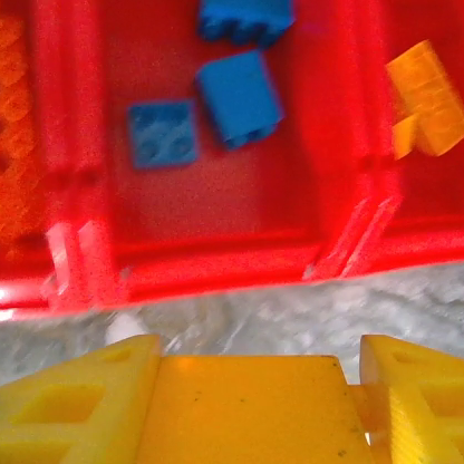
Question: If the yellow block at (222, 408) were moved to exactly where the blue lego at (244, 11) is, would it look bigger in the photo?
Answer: No

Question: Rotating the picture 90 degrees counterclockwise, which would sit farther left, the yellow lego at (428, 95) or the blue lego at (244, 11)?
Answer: The blue lego

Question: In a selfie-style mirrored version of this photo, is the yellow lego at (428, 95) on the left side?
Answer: Yes

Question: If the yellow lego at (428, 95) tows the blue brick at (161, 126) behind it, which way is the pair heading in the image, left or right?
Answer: Right

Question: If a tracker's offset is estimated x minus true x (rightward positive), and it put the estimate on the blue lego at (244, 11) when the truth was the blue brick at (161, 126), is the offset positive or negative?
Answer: Positive

